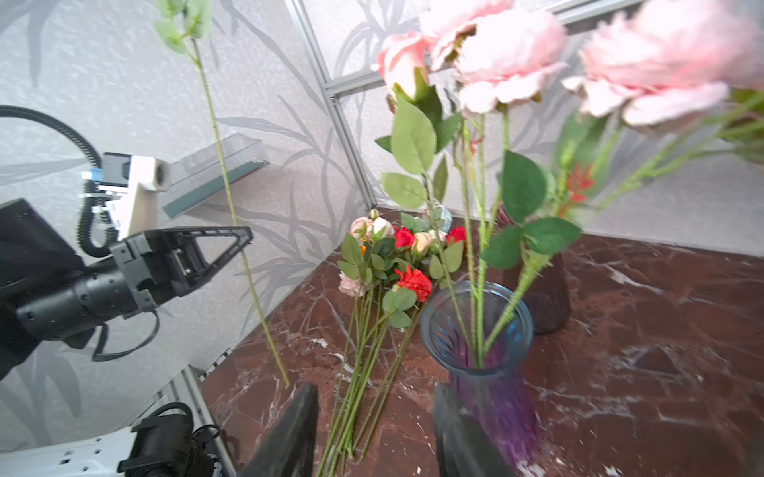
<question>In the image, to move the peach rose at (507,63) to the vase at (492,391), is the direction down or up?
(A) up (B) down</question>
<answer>(B) down</answer>
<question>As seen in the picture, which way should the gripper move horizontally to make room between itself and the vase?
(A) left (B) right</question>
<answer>(A) left</answer>
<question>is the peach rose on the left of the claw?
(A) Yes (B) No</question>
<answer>(B) No</answer>
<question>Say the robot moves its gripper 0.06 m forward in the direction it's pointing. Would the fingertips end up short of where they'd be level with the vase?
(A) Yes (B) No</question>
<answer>(A) Yes</answer>
